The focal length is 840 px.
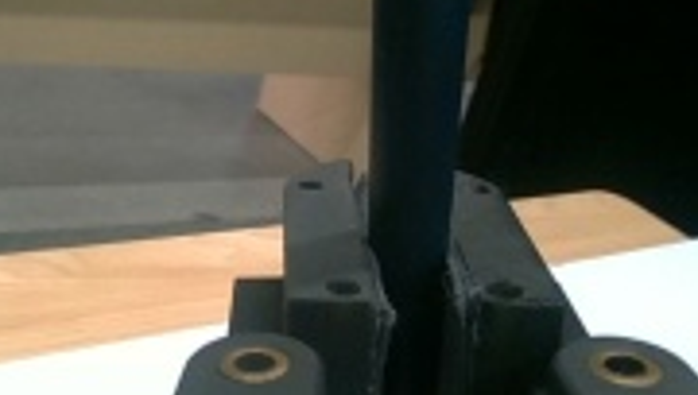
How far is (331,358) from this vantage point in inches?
3.13

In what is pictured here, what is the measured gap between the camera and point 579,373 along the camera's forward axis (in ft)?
0.239

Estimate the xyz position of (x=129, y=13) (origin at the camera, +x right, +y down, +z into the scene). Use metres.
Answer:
(-0.410, -0.344, 1.557)

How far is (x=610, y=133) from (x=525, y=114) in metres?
0.154

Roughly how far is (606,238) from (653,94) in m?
0.908

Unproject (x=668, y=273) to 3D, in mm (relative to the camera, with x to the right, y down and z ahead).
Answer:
(202, 48, 542)

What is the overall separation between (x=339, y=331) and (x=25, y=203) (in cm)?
175.9

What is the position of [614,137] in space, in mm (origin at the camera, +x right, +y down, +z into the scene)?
(460, -104, 1497)

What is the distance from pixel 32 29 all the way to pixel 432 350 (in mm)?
1524

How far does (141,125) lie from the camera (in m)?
2.175

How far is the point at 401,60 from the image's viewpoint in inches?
3.23

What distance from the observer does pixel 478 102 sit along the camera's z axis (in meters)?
1.606

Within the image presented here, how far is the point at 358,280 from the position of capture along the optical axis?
82mm

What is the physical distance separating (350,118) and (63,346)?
1782mm

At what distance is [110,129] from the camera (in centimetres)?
211.2

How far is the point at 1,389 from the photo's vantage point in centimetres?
29.6

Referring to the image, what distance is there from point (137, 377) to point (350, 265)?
260mm

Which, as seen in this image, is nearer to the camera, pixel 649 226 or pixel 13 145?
pixel 649 226

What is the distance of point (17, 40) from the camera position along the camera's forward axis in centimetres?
146.4
